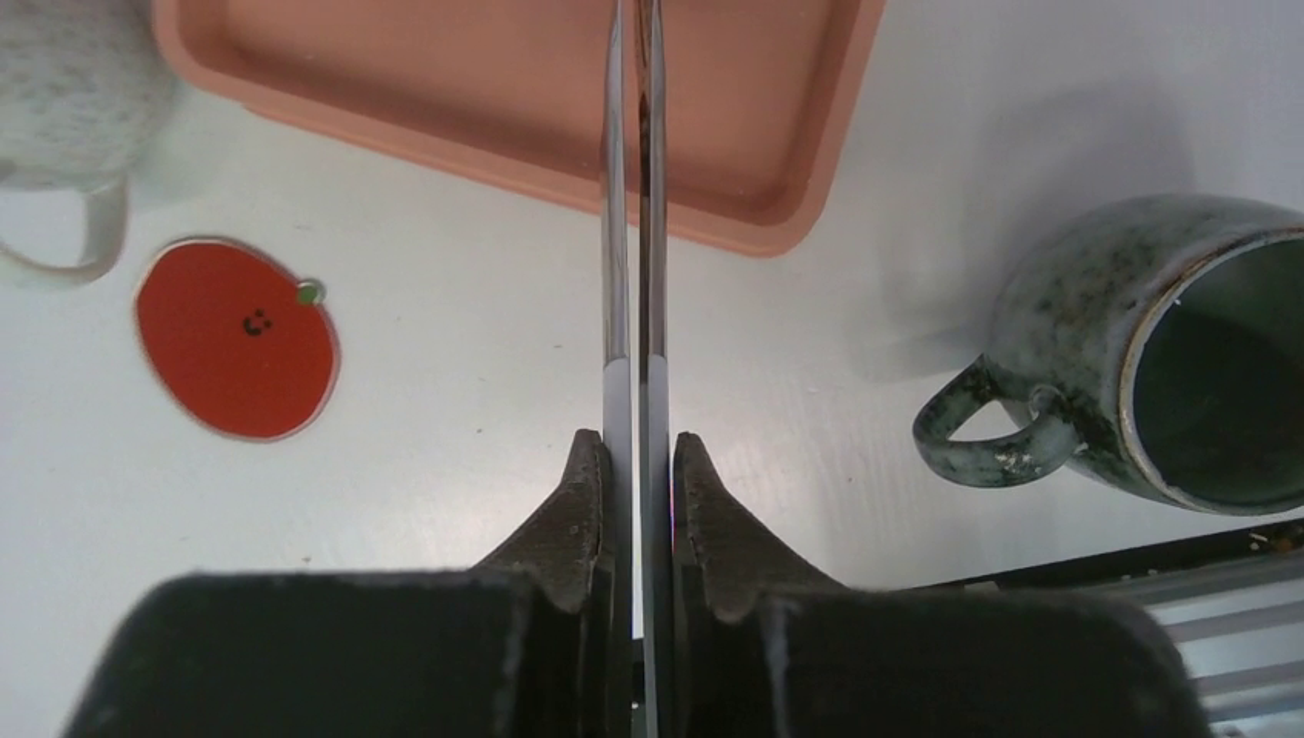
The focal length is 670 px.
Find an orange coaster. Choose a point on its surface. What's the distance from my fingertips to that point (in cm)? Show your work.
Where the fingertips would meet: pixel (650, 444), depth ≈ 14.9 cm
Orange coaster: pixel (237, 331), depth ≈ 27.2 cm
Forward = object depth - fingertip depth = 27.2 - 14.9 = 12.3 cm
Right of the fingertips ≈ -17.2 cm
Down from the fingertips ≈ -3.3 cm
Straight-line distance = sqrt(forward^2 + right^2 + down^2) = sqrt(12.3^2 + (-17.2)^2 + (-3.3)^2) = 21.4 cm
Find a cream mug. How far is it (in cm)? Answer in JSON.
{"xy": [83, 73], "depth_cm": 20.0}
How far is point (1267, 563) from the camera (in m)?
0.28
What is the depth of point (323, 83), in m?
0.23
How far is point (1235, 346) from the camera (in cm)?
23.2
